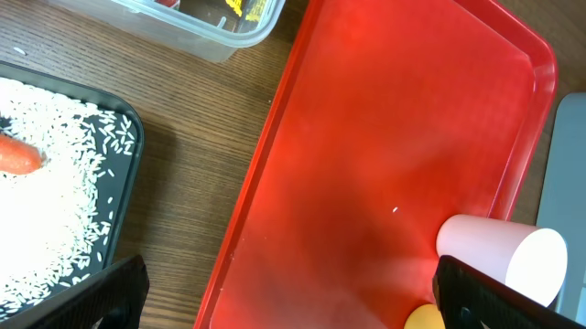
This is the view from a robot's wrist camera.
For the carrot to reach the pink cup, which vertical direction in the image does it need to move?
down

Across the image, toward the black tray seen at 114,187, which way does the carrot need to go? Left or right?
right

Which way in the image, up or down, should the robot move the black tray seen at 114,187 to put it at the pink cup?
down

